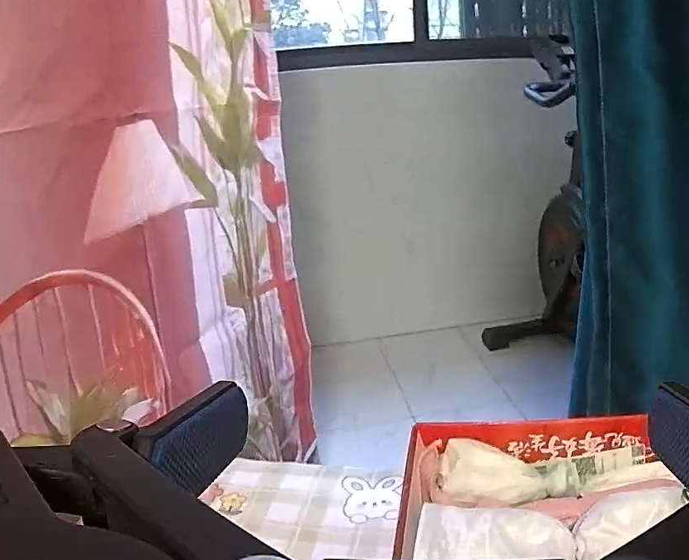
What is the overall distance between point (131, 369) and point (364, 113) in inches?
61.10

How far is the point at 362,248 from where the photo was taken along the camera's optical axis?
2.22 m

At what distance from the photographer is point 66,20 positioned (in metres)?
0.56

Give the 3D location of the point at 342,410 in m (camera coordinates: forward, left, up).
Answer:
(1.860, 0.012, -0.394)

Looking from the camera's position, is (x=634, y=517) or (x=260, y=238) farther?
(x=260, y=238)

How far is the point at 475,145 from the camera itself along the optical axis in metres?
2.12

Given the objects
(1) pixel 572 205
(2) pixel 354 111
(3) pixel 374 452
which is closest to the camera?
(3) pixel 374 452

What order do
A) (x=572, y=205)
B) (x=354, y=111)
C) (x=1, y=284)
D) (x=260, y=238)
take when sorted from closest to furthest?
(x=1, y=284) → (x=260, y=238) → (x=572, y=205) → (x=354, y=111)

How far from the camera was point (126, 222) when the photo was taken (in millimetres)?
698

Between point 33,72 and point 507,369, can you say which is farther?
point 507,369

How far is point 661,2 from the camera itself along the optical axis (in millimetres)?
515

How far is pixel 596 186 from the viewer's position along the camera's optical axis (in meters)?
0.60

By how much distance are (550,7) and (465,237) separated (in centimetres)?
97.6

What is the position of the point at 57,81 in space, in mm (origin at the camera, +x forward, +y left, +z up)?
(559, 296, 191)

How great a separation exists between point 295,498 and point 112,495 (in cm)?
65.3

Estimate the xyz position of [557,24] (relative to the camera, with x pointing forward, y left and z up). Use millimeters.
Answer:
(2183, -812, 1000)

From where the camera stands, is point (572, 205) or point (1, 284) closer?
point (1, 284)

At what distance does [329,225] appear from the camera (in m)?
2.18

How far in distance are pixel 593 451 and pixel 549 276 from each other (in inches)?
61.51

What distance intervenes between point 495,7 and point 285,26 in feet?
2.61

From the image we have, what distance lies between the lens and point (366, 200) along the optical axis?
216.4 cm

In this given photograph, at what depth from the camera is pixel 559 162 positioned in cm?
214.3

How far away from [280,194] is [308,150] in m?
0.96
